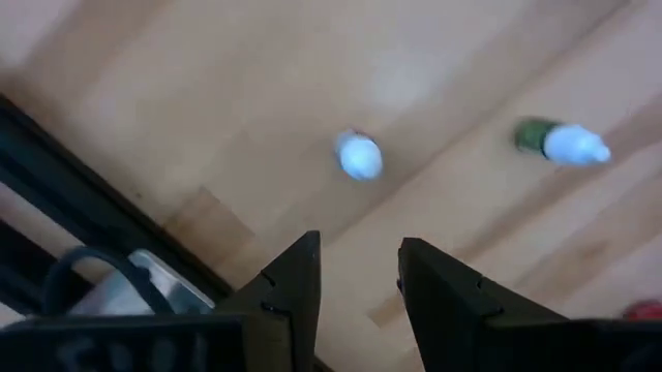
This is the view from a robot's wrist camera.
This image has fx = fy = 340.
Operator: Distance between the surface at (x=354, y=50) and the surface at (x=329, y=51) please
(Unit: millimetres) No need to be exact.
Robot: around 12 mm
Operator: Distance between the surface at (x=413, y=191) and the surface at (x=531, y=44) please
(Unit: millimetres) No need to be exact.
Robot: around 96 mm
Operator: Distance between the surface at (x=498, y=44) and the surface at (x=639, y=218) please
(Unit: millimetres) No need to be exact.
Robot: around 148 mm
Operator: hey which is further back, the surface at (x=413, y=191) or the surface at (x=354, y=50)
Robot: the surface at (x=413, y=191)
